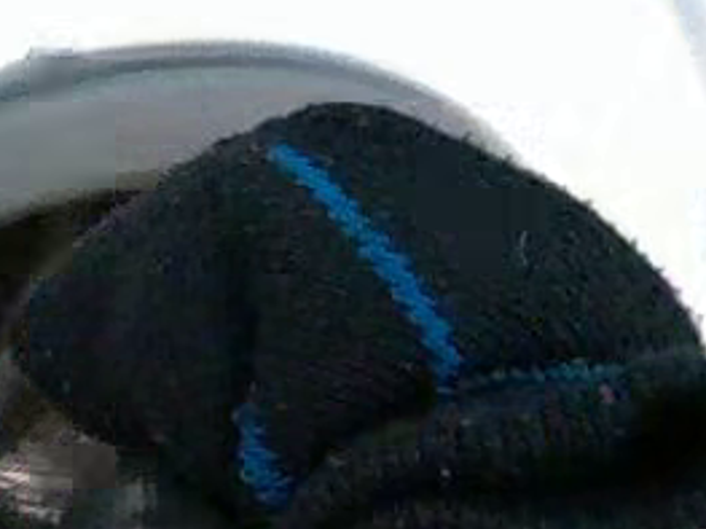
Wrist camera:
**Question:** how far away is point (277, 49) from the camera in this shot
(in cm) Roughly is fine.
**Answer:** 22 cm, roughly.

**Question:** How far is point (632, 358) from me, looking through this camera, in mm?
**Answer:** 72 mm.

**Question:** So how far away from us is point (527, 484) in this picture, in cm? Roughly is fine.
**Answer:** Close to 7 cm.

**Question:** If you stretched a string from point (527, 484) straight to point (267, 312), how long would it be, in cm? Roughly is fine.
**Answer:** About 2 cm, straight-line.

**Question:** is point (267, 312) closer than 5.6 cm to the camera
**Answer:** No.

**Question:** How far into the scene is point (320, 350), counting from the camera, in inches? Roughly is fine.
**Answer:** 3 in, roughly.

